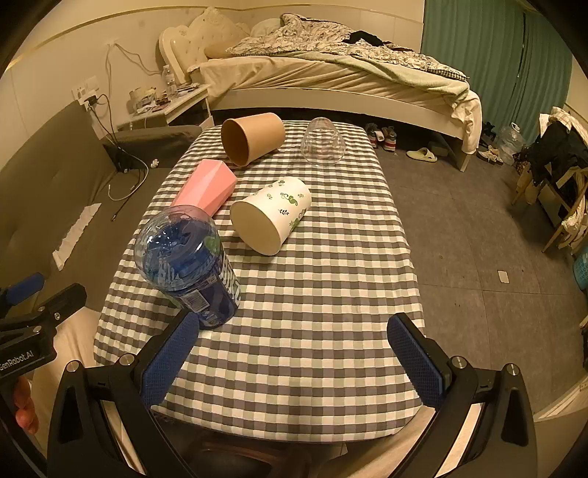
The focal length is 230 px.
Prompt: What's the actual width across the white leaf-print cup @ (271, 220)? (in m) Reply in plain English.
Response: Side to side, the width of the white leaf-print cup @ (271, 220) is about 0.058 metres.

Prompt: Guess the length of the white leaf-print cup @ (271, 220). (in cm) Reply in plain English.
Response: At its longest, the white leaf-print cup @ (271, 220) measures roughly 9.6 centimetres.

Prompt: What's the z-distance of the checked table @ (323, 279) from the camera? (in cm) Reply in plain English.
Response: From the lens, the checked table @ (323, 279) is about 24.3 centimetres away.

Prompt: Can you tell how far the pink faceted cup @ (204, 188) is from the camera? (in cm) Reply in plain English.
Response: In camera coordinates, the pink faceted cup @ (204, 188) has a depth of 26.3 centimetres.

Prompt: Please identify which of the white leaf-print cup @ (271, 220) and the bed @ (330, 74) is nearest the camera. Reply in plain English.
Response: From the camera's viewpoint, the closer of the white leaf-print cup @ (271, 220) and the bed @ (330, 74) is the white leaf-print cup.

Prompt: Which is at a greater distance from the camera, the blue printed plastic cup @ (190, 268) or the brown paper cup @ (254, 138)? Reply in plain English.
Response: When the blue printed plastic cup @ (190, 268) and the brown paper cup @ (254, 138) are compared by camera distance, the farther is the brown paper cup.

